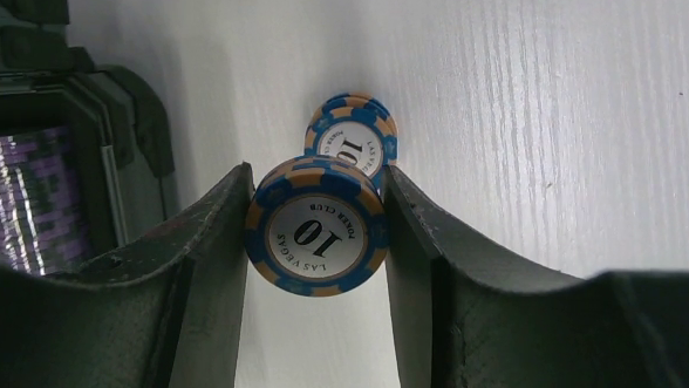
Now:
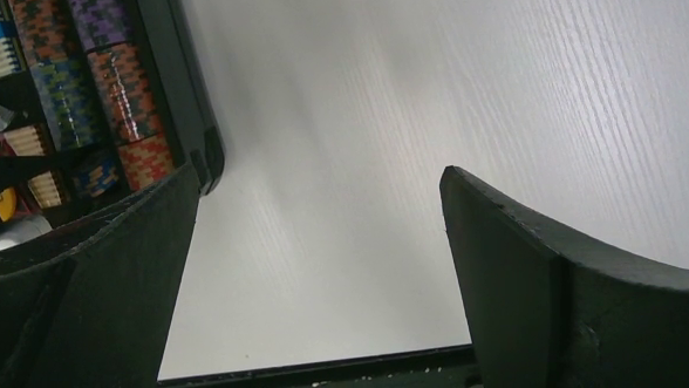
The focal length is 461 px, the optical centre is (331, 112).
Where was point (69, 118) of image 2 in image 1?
out of view
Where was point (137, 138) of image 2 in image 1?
out of view
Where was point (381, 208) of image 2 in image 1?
out of view
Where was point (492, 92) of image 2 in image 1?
out of view
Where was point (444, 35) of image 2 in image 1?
hidden
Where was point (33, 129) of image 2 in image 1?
out of view
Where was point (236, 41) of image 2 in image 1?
hidden
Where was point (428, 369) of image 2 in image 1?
out of view
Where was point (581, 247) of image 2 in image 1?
on the gripper
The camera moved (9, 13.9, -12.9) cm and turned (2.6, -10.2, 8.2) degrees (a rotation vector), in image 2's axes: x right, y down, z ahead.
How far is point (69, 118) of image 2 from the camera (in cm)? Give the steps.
In image 1: out of view, so can't triangulate
Depth by eye ≈ 33.0 cm
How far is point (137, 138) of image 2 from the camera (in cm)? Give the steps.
In image 1: out of view, so can't triangulate
Depth by eye ≈ 31.8 cm
